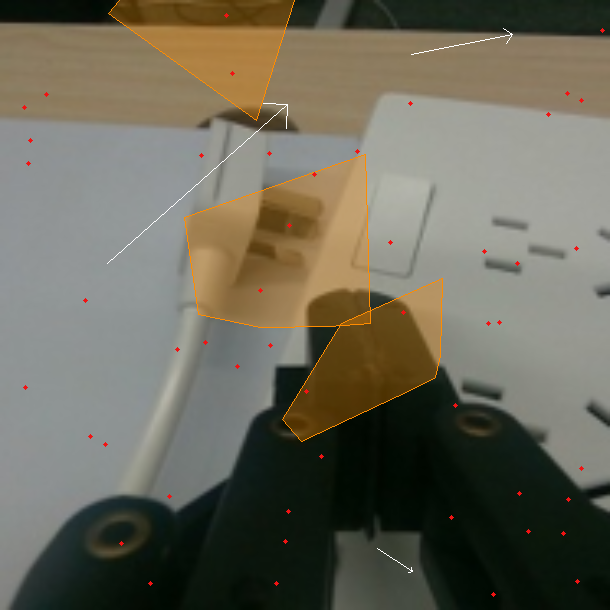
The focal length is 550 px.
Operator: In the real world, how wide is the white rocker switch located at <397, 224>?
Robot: 1.4 cm.
